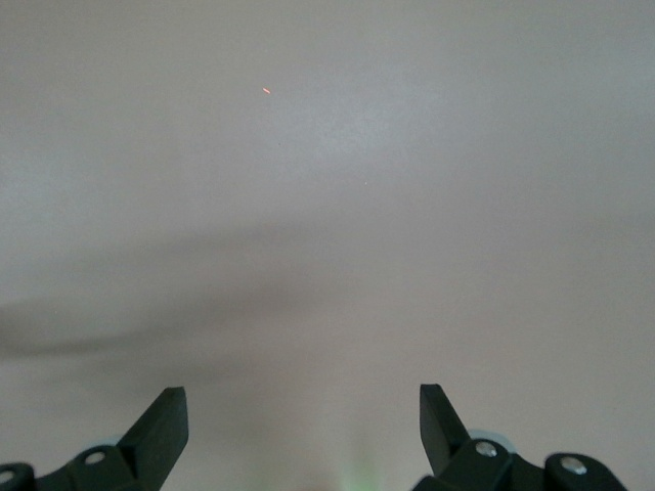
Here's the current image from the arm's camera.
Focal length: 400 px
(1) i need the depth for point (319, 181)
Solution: About 59.3 cm
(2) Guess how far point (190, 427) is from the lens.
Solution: About 64.8 cm
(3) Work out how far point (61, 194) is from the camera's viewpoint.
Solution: About 56.9 cm
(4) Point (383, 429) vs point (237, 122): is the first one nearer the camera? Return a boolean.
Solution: False
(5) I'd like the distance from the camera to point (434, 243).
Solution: About 62.3 cm
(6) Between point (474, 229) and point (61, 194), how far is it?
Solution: About 62.1 cm
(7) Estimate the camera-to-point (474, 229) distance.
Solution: About 62.4 cm
